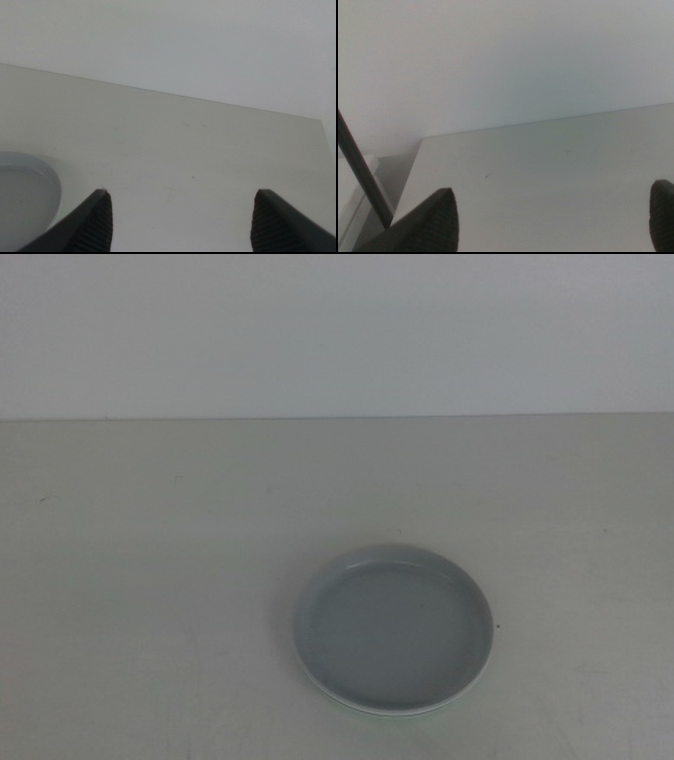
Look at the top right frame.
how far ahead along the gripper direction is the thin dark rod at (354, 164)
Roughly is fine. Looks like 29 centimetres.
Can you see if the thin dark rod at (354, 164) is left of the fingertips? Yes.
